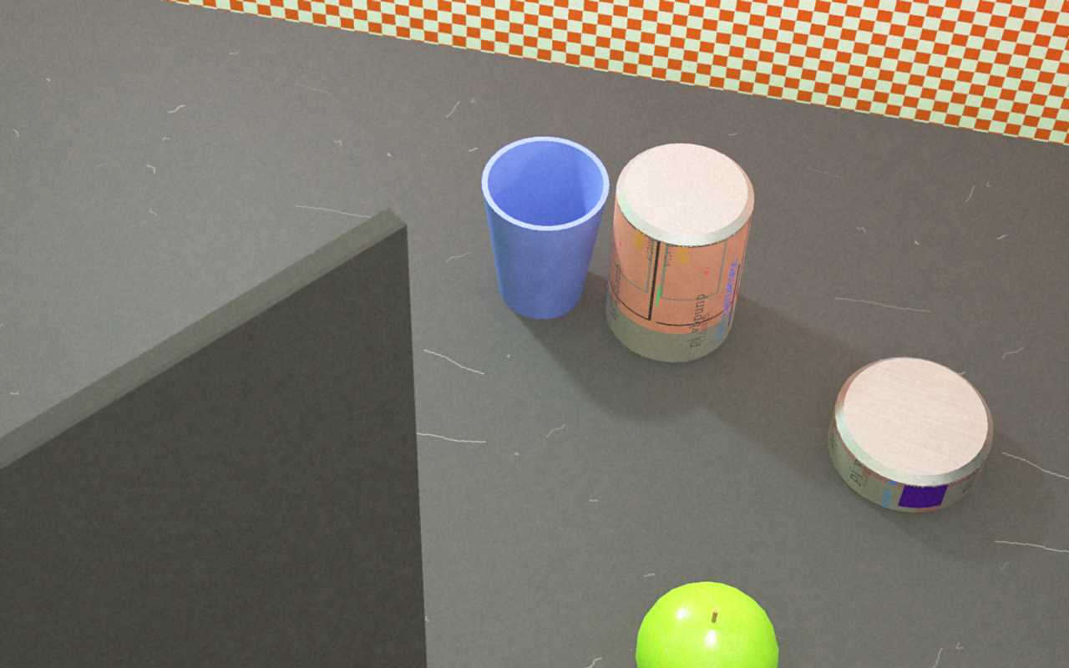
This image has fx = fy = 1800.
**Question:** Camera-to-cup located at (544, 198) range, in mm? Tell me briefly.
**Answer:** 1043 millimetres.

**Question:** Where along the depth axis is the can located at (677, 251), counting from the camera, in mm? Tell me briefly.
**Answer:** Its depth is about 950 millimetres.

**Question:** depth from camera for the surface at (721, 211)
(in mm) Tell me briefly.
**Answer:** Roughly 956 millimetres.

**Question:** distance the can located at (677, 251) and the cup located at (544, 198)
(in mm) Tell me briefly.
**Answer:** About 121 millimetres apart.

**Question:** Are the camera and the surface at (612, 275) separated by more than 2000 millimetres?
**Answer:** no

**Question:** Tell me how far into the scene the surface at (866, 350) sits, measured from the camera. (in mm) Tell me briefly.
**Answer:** It's roughly 1041 millimetres from the lens.

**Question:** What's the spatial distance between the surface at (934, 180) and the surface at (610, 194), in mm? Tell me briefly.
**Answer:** It comes to 203 millimetres.

